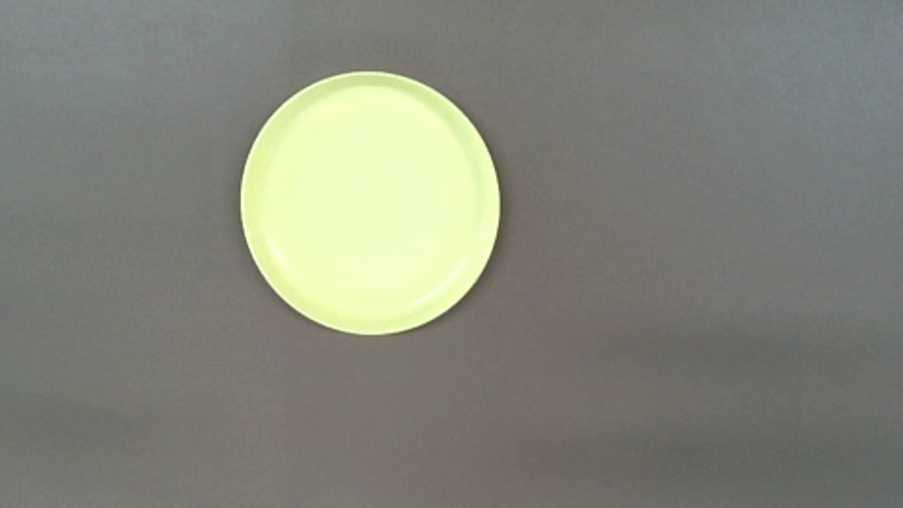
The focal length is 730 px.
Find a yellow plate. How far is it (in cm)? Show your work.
Position in the image: (371, 183)
Endpoints: (369, 72), (369, 333)
Span in the image = 333 - 72 = 261 px
Physical span ≈ 18.6 cm
Distance from the camera = focal length * physical span / span in the image = 730 * 18.6 / 261 = 52.0 cm
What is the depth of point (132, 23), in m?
0.506
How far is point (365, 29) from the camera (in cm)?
50.1
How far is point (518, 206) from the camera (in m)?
0.532
